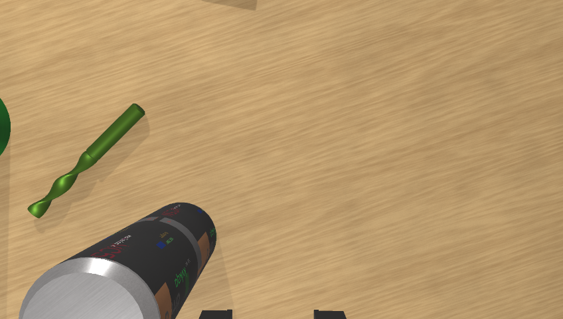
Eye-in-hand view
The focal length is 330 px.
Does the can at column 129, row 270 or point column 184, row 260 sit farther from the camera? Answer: When the can at column 129, row 270 and point column 184, row 260 are compared by camera distance, the farther is point column 184, row 260.
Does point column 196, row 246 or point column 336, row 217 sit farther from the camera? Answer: When point column 196, row 246 and point column 336, row 217 are compared by camera distance, the farther is point column 336, row 217.
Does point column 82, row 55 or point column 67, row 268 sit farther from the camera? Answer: When point column 82, row 55 and point column 67, row 268 are compared by camera distance, the farther is point column 82, row 55.
